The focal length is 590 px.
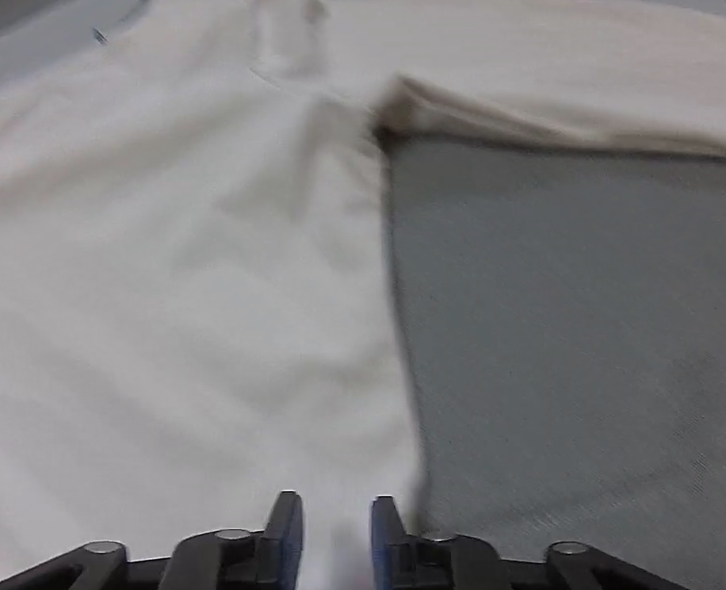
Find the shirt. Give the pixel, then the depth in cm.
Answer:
(90,283), 26.7 cm

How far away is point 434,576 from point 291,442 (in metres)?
0.131

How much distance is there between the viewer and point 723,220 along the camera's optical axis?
23.8cm

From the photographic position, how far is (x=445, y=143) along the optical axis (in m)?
0.283

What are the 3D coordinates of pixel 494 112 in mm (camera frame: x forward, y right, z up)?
(286, 66, 93)

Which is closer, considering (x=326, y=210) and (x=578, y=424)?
(x=578, y=424)

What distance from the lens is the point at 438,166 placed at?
27.6 centimetres

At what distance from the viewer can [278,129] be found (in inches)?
11.97

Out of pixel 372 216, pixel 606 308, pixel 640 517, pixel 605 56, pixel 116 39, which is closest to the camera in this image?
pixel 640 517

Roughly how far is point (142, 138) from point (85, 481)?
7.88 inches

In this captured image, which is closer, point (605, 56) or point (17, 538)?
point (17, 538)

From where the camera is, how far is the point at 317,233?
262mm

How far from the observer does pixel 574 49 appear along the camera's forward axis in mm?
312

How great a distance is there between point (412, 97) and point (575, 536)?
0.702 feet

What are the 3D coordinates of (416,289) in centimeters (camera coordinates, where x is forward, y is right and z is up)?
(24.1, 2.2, 0.2)

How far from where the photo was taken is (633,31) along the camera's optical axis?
1.044ft

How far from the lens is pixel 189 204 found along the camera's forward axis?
283 mm

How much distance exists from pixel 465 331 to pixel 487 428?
0.133 feet
